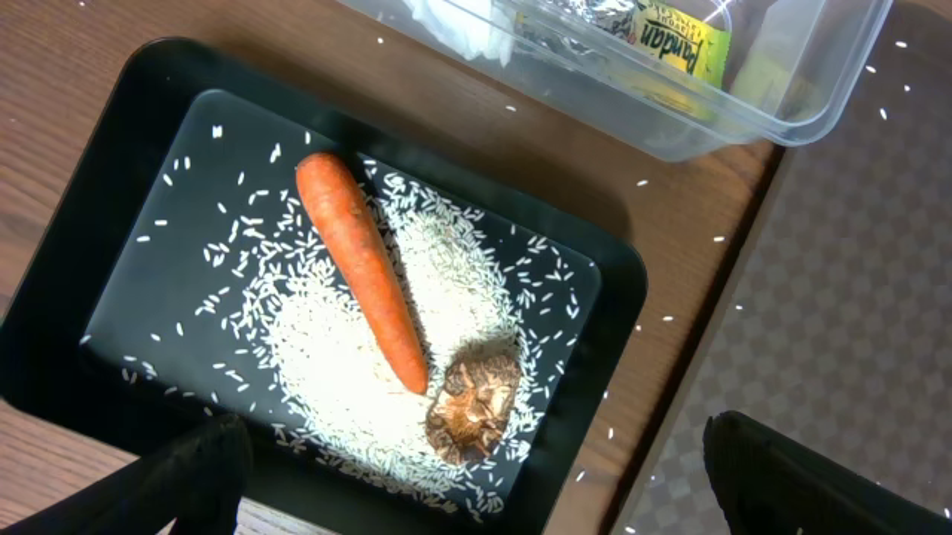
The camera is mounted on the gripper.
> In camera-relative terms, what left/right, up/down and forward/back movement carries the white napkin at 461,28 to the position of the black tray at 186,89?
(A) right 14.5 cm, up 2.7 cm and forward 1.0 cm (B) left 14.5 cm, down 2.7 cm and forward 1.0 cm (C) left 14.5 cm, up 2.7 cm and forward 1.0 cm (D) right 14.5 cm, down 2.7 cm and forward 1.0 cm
(B) left 14.5 cm, down 2.7 cm and forward 1.0 cm
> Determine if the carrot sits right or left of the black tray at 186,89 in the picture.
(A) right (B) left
(A) right
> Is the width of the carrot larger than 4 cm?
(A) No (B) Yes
(A) No
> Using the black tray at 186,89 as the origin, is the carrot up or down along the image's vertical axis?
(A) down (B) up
(A) down
